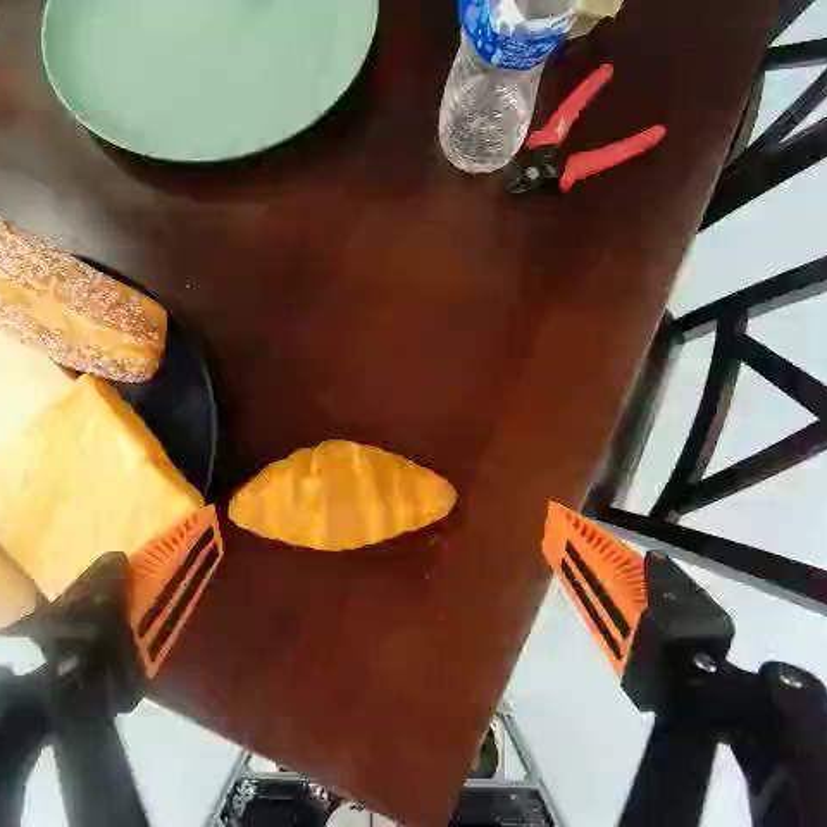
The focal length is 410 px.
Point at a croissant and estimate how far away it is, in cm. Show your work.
Pixel: (345, 497)
Edge pixels: (233, 495), (457, 495)
Span in pixels = 457 - 233 = 224 px
True span ~ 14.1 cm
Depth = focal length * true span / span in pixels = 410 * 14.1 / 224 = 25.8 cm
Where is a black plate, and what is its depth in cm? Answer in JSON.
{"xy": [188, 414], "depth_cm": 28.1}
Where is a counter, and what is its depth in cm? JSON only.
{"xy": [381, 312], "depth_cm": 29.5}
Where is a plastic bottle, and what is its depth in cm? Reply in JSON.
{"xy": [488, 114], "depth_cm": 25.1}
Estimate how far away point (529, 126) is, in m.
0.305
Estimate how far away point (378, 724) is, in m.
0.269
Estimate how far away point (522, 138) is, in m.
0.289
